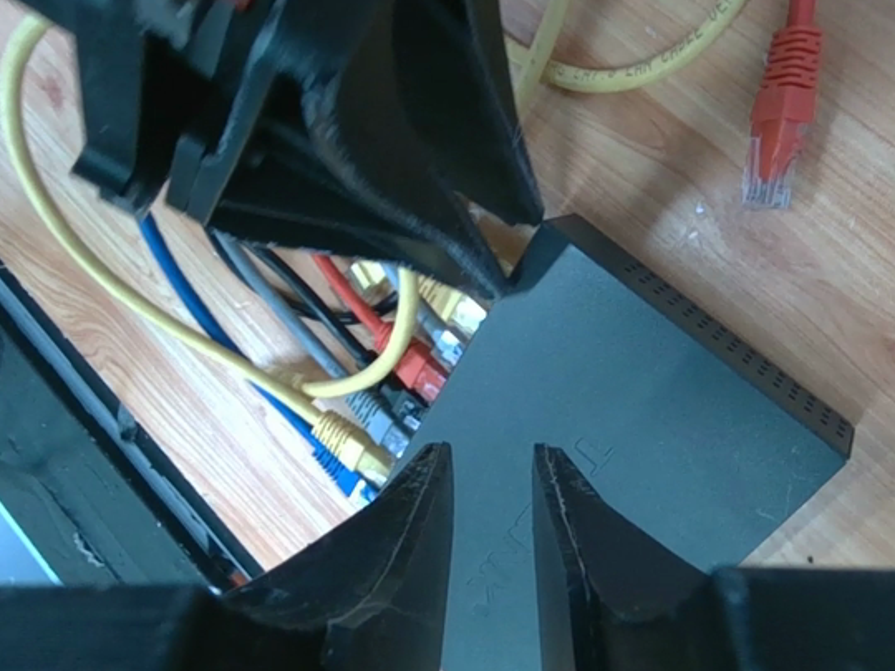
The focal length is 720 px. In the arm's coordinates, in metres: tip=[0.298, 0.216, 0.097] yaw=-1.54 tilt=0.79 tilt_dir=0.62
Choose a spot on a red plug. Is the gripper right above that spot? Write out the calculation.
Red plug: pixel (783, 113)
Going straight down, the gripper lands at: (595, 395)
Gap right in the image ≈ 0.042 m
Gap up in the image ≈ 0.073 m
Image right, in the arm's axes = (cos(yaw), sin(yaw)) = (cos(-1.54), sin(-1.54)) = (0.031, -1.000)
Image up, in the arm's axes = (-sin(yaw), cos(yaw)) = (1.000, 0.031)
Move = gap right · image right + gap up · image up = 0.042 · (0.031, -1.000) + 0.073 · (1.000, 0.031) = (0.074, -0.040) m
Goal = tip + move = (0.298, 0.216) + (0.074, -0.040) = (0.372, 0.176) m
Length of the move = √(0.074² + (-0.040)²) = 0.084 m
Lined up (within 0.02 m)? 0.084 ≥ 0.02, so no
